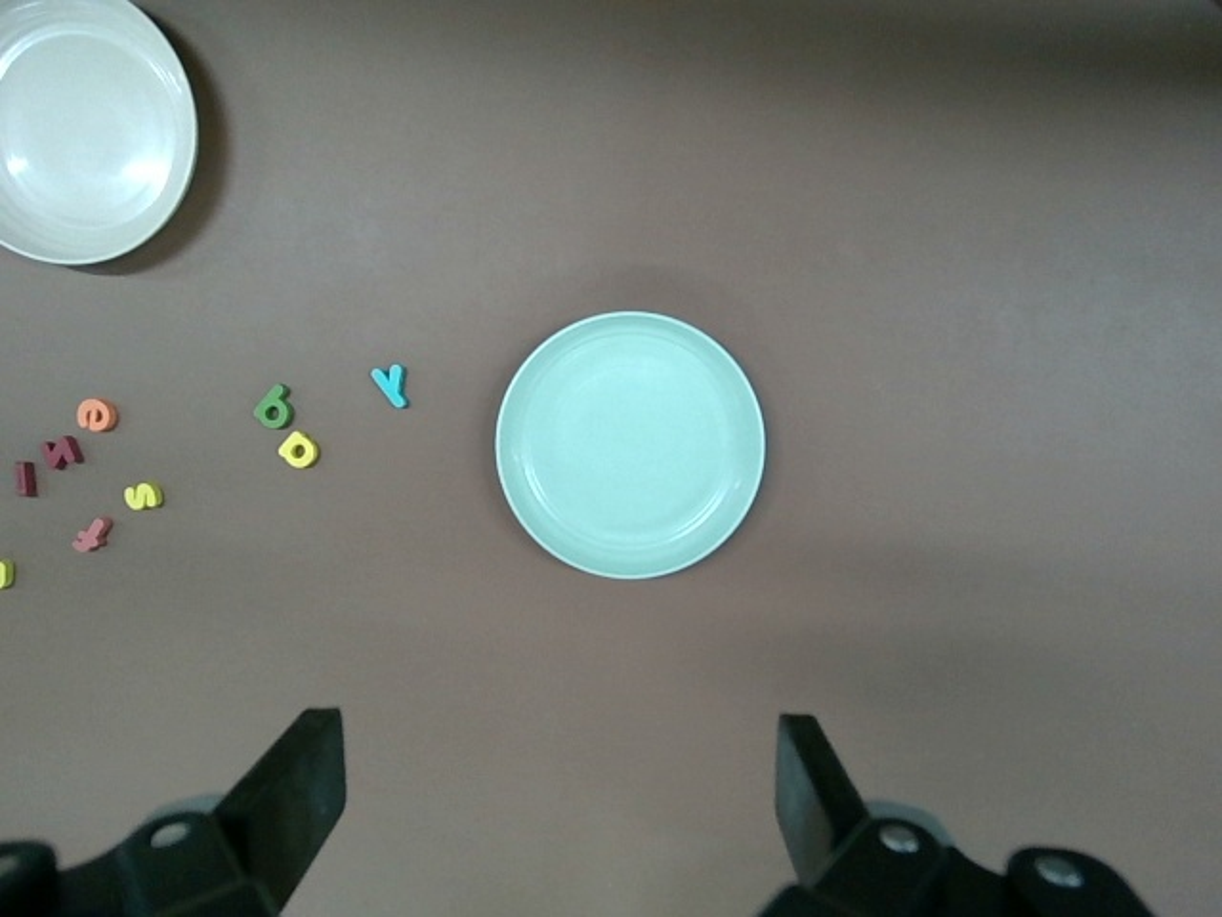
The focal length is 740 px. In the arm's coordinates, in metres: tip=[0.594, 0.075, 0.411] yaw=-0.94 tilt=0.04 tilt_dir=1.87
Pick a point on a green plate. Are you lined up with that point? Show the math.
Green plate: at (631, 425)
Where the gripper would land: (618, 485)
Gap right in the picture ~ 0.010 m
Gap up in the picture ~ 0.046 m
Picture right, in the arm's axes = (cos(yaw), sin(yaw)) = (cos(-0.94), sin(-0.94)) = (0.590, -0.808)
Picture up, in the arm's axes = (-sin(yaw), cos(yaw)) = (0.808, 0.590)
Move = gap right * picture right + gap up * picture up = 0.010 * (0.590, -0.808) + 0.046 * (0.808, 0.590) = (0.043, 0.019) m
Goal = tip + move = (0.594, 0.075) + (0.043, 0.019) = (0.637, 0.094) m
Length of the move = sqrt(0.043**2 + 0.019**2) = 0.047 m
Lined up (within 0.02 m)? 0.047 >= 0.02, so no
